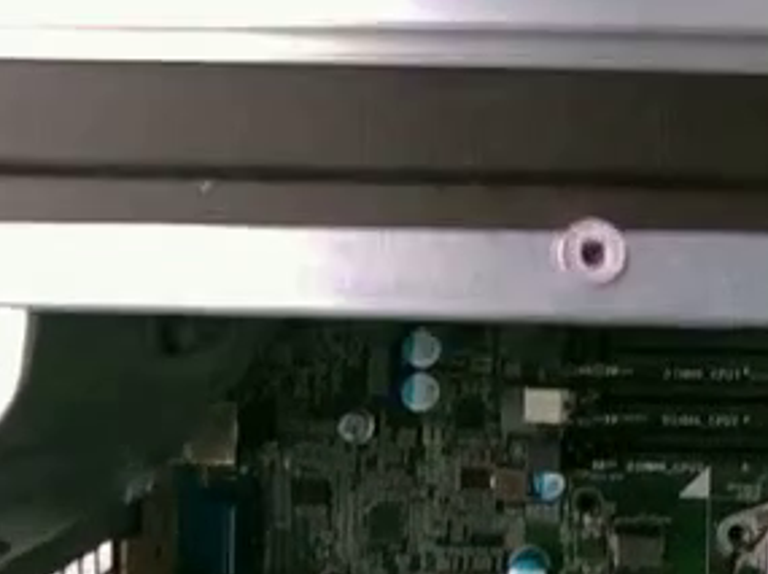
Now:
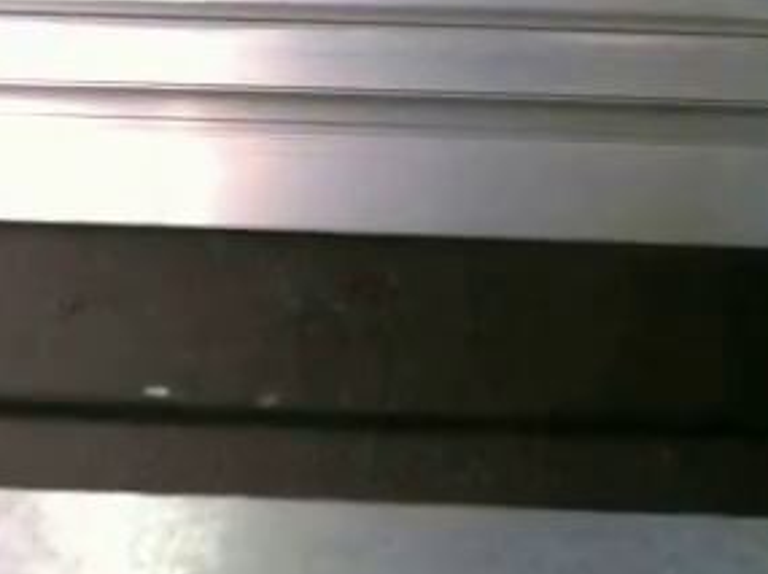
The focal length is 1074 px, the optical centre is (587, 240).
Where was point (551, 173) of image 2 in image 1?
out of view
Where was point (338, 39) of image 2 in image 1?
out of view
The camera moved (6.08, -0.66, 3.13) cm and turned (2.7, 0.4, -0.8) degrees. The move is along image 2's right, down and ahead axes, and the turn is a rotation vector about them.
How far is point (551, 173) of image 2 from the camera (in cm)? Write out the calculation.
Same point in image 1: out of view, so can't triangulate
Depth by eye ≈ 23.0 cm
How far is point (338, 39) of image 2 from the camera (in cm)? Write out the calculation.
Same point in image 1: out of view, so can't triangulate
Depth by eye ≈ 22.8 cm
